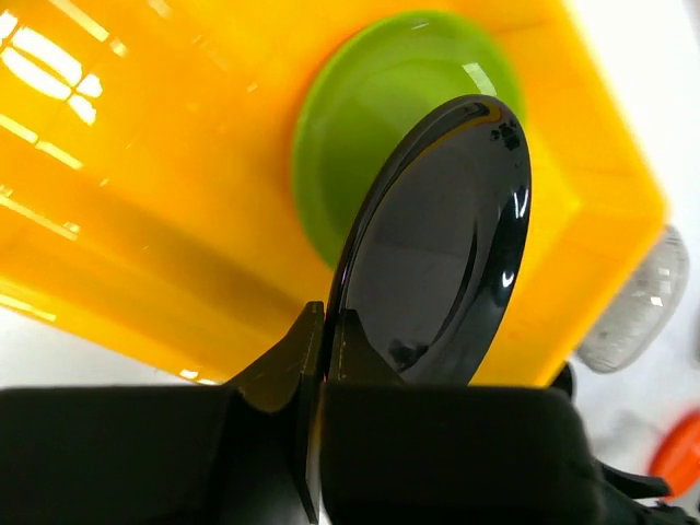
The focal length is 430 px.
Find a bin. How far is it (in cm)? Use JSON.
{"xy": [131, 197], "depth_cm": 20.4}
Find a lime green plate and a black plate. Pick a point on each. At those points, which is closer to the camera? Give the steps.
Lime green plate: pixel (372, 120), depth ≈ 23.3 cm
Black plate: pixel (438, 252), depth ≈ 18.9 cm
Compare the depths: 18.9 < 23.3
Closer: black plate
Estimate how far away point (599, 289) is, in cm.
30.3
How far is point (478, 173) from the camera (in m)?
0.188
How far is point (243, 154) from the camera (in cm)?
22.0
